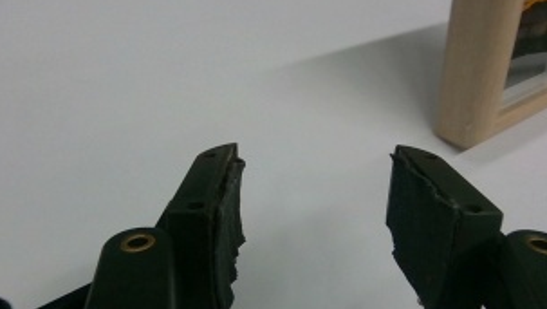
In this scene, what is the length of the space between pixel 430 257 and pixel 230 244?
4.3 cm

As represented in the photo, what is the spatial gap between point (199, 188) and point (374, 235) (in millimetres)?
127

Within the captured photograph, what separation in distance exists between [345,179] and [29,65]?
197mm

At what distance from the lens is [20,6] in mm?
273

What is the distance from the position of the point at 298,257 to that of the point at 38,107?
162mm

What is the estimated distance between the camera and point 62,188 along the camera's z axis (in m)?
0.184

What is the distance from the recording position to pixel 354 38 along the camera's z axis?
297mm

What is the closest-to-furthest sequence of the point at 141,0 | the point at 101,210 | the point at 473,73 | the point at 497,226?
the point at 497,226
the point at 101,210
the point at 473,73
the point at 141,0

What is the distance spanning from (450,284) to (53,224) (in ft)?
0.533

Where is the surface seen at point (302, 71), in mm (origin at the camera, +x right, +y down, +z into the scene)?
(19, -55, 264)

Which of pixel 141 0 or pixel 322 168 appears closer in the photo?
pixel 322 168

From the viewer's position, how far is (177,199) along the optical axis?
0.079m

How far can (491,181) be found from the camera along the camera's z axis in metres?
0.220

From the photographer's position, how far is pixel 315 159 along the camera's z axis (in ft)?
0.704

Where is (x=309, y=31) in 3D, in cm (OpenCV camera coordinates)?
(2.7, -9.2, 29.7)

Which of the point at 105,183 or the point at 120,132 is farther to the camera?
the point at 120,132

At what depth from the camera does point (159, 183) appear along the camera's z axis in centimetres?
19.3

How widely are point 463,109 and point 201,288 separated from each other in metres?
0.195

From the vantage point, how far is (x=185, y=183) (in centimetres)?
8.5

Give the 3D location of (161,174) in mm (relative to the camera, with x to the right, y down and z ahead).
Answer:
(-56, 10, 196)

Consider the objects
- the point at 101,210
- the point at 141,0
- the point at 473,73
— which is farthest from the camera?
the point at 141,0

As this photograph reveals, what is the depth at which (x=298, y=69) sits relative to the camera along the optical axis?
0.869 ft

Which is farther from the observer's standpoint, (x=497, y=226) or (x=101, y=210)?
(x=101, y=210)
